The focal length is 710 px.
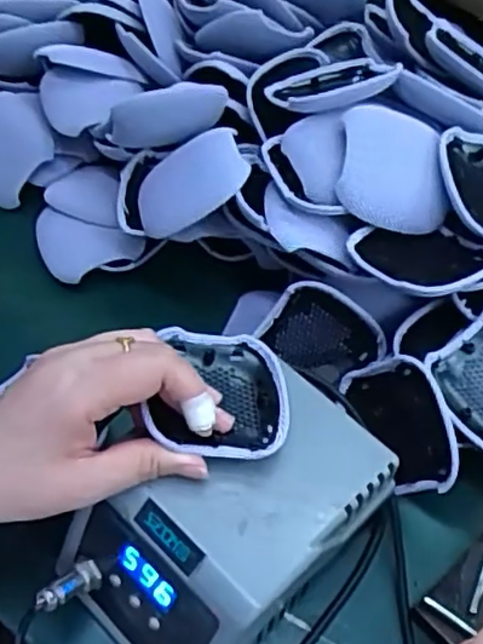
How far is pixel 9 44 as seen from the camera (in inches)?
22.44

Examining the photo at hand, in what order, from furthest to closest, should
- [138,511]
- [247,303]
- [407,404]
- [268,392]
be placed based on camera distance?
[247,303] > [407,404] > [268,392] > [138,511]

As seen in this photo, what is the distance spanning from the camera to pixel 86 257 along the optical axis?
517mm

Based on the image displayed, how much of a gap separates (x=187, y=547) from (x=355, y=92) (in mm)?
300

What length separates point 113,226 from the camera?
20.47 inches

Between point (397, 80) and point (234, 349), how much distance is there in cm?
21.8

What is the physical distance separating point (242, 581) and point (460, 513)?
18.2cm

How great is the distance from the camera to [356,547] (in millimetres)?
421

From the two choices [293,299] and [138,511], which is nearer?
[138,511]

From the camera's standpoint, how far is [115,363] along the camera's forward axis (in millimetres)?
321

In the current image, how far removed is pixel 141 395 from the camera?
32.4cm

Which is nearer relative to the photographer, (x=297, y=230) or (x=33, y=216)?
(x=297, y=230)

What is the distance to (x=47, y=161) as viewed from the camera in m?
0.552

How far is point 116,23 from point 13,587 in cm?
41.6

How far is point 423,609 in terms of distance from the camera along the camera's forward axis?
39.6 cm

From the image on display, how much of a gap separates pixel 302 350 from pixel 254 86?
18.4cm

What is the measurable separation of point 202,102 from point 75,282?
15.4 cm

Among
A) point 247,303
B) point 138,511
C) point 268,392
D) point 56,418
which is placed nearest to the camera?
point 56,418

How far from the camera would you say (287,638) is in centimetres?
39.3

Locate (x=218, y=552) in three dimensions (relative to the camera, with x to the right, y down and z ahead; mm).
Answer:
(-11, 110, 333)

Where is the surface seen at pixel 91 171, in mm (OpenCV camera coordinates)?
(-116, -116, 557)

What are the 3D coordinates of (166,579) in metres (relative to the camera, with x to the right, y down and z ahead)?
(-0.037, 0.126, 0.341)
